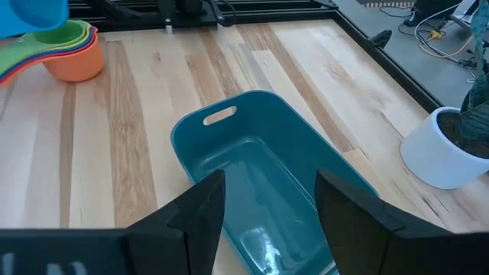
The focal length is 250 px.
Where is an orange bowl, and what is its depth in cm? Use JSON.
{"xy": [73, 68], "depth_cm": 37.1}
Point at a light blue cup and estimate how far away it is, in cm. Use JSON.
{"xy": [27, 15], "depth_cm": 31.0}
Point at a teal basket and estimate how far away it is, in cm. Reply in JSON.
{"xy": [262, 144], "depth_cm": 35.6}
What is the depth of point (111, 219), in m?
0.273
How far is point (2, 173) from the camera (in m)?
0.287
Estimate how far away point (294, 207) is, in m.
0.308
